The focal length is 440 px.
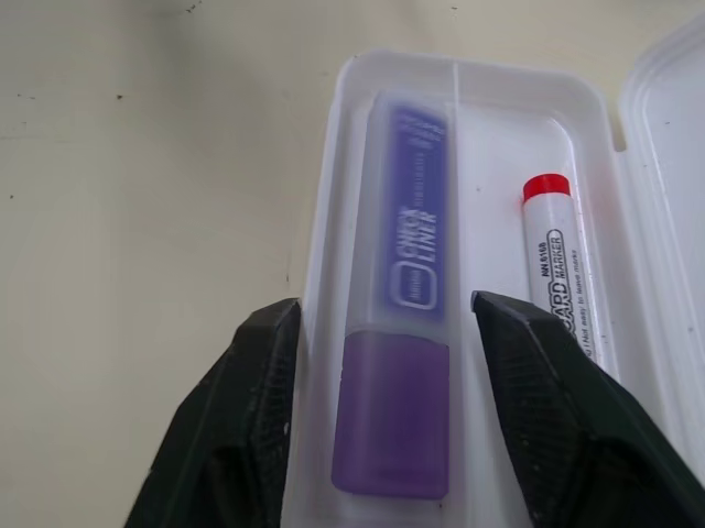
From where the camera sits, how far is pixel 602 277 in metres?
0.13

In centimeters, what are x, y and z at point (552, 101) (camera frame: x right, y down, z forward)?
(7.3, -5.9, 15.4)

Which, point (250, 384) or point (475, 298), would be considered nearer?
point (250, 384)

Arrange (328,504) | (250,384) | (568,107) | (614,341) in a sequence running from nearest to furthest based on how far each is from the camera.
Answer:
1. (250,384)
2. (328,504)
3. (614,341)
4. (568,107)

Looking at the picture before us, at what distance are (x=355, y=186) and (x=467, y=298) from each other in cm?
4.7

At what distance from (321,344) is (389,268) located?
26 mm

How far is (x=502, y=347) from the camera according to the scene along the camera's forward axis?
0.286ft

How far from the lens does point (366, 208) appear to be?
0.393ft

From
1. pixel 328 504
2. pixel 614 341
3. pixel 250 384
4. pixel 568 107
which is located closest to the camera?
pixel 250 384

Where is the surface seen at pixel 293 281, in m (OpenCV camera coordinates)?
(-0.015, 0.004, 0.121)

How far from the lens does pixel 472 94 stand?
153mm

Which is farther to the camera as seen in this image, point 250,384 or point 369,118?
point 369,118

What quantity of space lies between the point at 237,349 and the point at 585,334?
0.09 m

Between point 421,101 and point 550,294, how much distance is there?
7.1 centimetres

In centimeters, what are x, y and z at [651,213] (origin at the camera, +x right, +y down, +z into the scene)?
(8.9, -1.5, 12.5)

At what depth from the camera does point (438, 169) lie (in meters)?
0.12

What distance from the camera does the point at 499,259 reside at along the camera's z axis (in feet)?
0.43

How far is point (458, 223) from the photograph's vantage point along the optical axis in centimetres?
13.3

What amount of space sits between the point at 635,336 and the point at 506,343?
0.06 metres

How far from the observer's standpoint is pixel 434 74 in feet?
0.51

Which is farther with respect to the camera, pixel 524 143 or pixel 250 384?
pixel 524 143

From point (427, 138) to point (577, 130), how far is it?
6.3 centimetres

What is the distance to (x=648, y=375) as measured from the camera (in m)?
0.11
